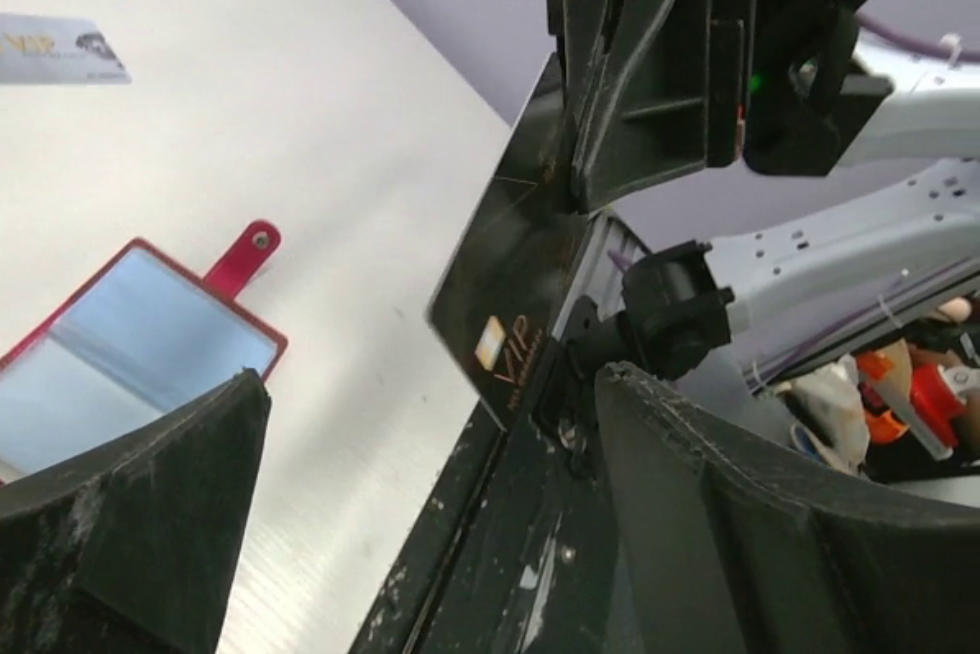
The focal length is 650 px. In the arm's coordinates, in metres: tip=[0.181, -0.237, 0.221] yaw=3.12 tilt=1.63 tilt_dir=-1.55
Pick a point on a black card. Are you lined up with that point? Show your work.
Black card: pixel (501, 298)
Going straight down, the gripper lands at: (431, 378)
Error right in the picture ≈ 0.008 m
Error up in the picture ≈ 0.017 m
Picture right, in the arm's axes = (cos(yaw), sin(yaw)) = (cos(3.12), sin(3.12)) = (-1.000, 0.022)
Picture up, in the arm's axes = (-sin(yaw), cos(yaw)) = (-0.022, -1.000)
Move = error right × picture right + error up × picture up = 0.008 × (-1.000, 0.022) + 0.017 × (-0.022, -1.000) = (-0.008, -0.017) m
Target = tip + move = (0.181, -0.237) + (-0.008, -0.017) = (0.173, -0.254) m
Length of the move = √((-0.008)² + (-0.017)²) = 0.019 m
Lined up (within 0.02 m)? 0.019 < 0.02, so yes
